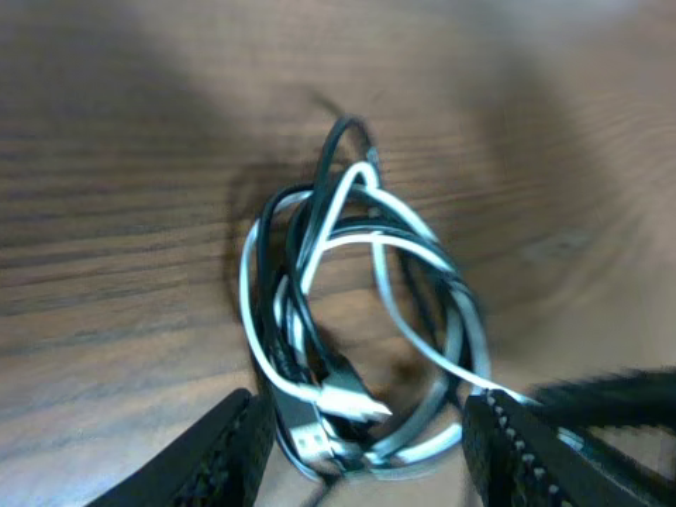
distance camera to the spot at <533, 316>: 28 centimeters
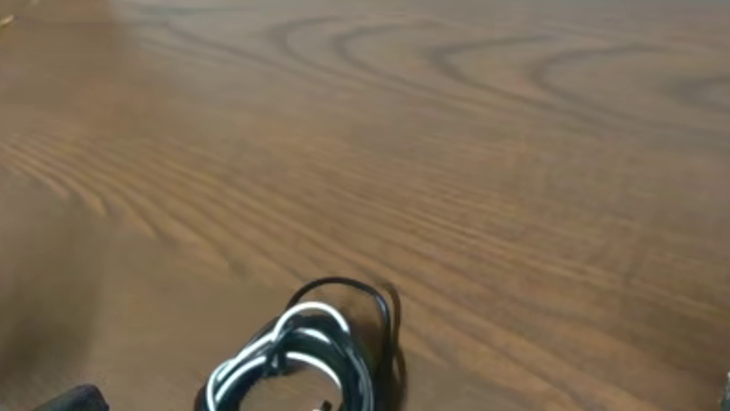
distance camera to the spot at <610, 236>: 35 centimeters
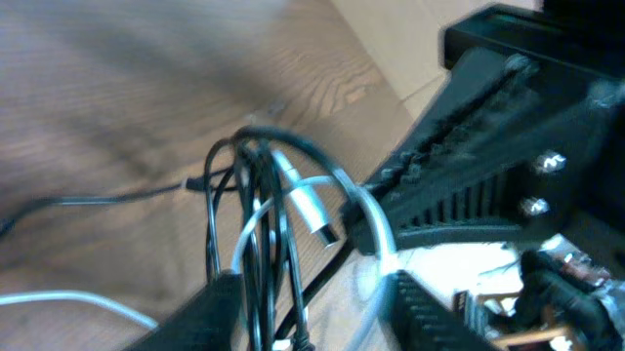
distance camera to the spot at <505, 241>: 11 centimeters
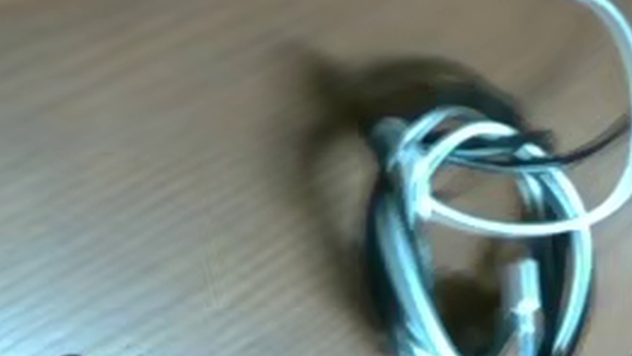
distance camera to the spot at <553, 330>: 28 centimeters
